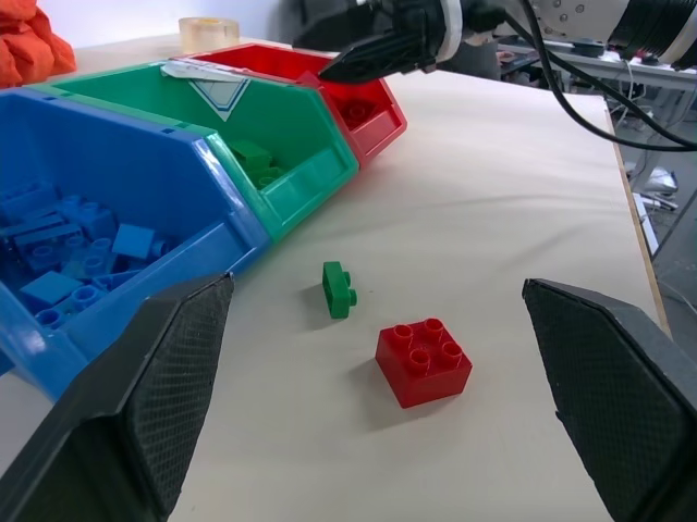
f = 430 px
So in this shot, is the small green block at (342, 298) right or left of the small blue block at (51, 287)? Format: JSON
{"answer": "right"}
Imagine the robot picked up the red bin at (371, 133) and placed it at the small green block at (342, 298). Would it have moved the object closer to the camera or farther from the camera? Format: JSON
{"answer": "closer"}
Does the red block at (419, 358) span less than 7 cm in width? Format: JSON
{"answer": true}
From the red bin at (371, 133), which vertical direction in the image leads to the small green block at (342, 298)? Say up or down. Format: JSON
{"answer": "down"}
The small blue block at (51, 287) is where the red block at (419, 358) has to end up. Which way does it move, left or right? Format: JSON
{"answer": "left"}
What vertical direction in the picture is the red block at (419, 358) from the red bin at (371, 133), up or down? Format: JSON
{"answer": "down"}
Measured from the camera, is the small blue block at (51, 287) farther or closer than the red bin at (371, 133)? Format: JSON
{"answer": "closer"}
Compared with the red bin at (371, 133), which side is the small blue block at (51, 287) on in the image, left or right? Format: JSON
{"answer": "left"}
